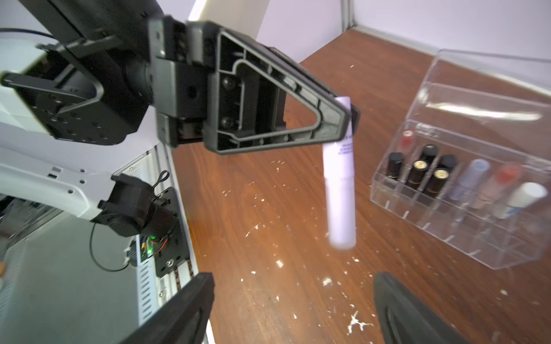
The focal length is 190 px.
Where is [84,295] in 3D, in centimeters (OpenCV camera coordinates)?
(-43.1, 24.7, 41.3)

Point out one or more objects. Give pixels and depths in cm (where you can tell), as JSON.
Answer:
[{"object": "white lipstick", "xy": [521, 196]}, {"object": "beige-pink lipstick", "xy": [501, 185], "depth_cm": 24.0}]

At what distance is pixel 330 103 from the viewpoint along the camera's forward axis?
0.101m

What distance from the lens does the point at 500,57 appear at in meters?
0.397

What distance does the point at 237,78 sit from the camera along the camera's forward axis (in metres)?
0.119

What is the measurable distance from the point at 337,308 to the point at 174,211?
1.309 ft

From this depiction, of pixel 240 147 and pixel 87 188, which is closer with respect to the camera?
pixel 240 147

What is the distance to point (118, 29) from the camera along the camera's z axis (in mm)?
133

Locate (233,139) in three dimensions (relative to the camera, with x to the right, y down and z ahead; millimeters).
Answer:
(-34, -21, 130)

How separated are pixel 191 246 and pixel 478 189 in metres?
0.500

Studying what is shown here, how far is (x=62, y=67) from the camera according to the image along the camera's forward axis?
165mm

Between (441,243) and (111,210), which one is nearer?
(441,243)

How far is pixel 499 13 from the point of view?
1.211 feet

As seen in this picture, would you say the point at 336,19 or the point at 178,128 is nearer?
the point at 178,128

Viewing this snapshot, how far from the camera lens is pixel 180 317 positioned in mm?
67

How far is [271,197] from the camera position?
416mm

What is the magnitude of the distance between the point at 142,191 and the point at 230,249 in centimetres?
19.7

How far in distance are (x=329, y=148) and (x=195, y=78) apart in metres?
0.092
